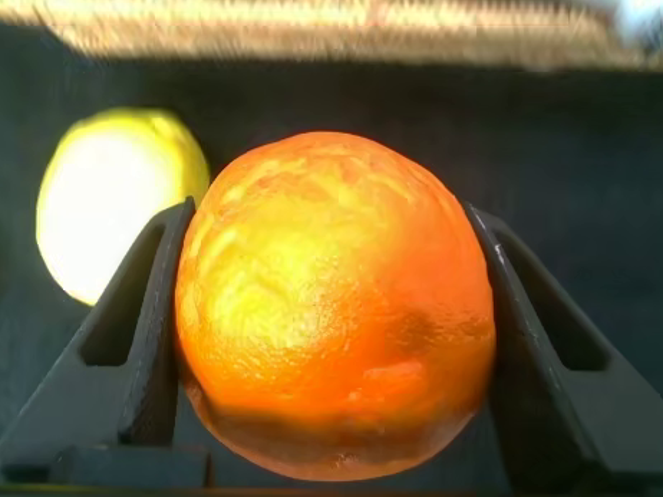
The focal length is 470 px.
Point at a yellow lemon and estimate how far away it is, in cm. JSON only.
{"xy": [114, 196], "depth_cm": 16.2}
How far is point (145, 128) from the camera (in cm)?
16.8
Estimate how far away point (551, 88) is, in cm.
20.0
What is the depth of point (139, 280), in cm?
10.4
